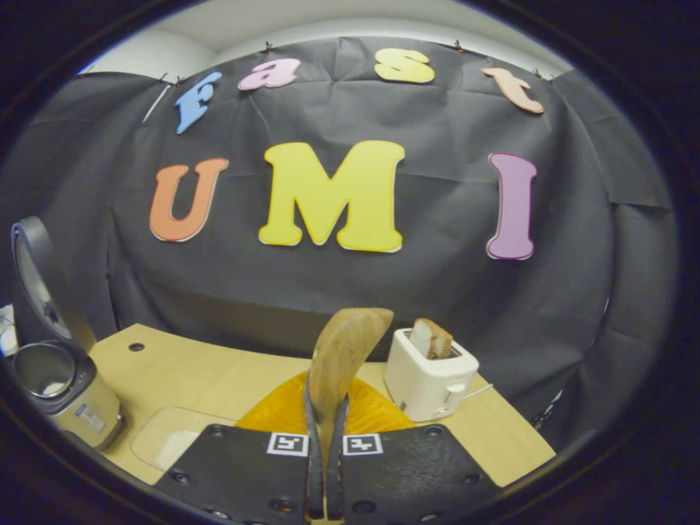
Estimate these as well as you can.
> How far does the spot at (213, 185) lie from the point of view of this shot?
about 60.7 centimetres
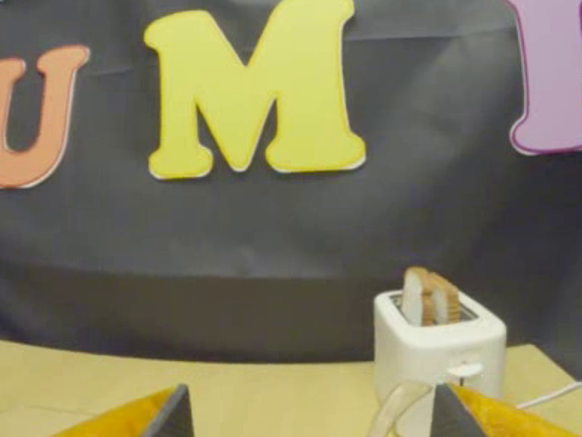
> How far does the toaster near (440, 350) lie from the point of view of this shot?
about 46.8 centimetres
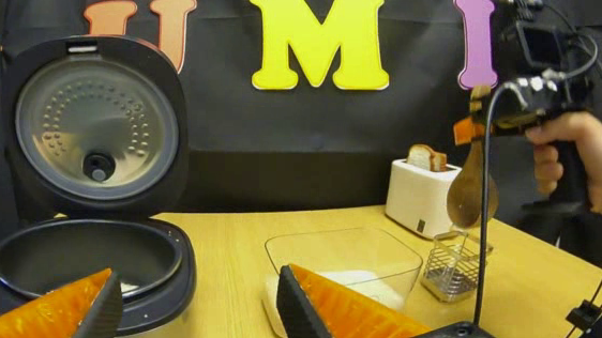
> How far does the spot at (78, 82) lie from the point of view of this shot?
about 27.2 centimetres
